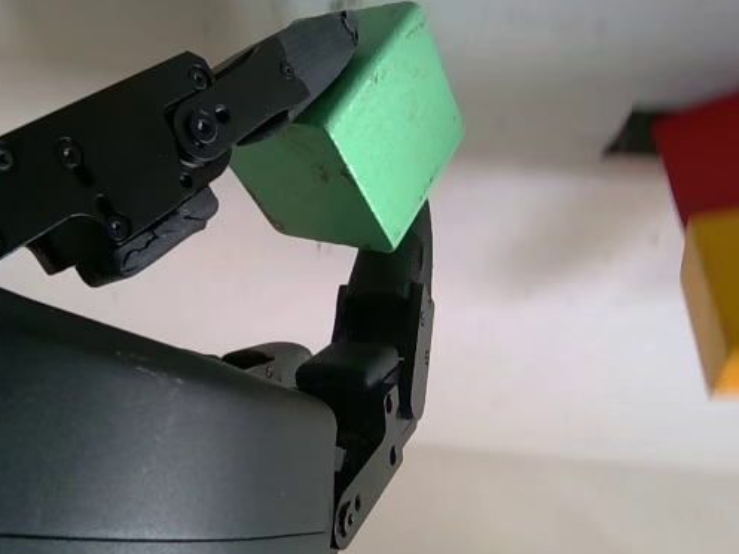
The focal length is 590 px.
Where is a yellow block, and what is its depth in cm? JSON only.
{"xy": [715, 265], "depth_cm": 17.6}
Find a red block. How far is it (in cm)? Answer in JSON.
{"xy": [702, 140], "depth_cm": 19.4}
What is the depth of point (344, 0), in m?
0.181
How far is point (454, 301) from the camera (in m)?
0.365
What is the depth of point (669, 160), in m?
0.199
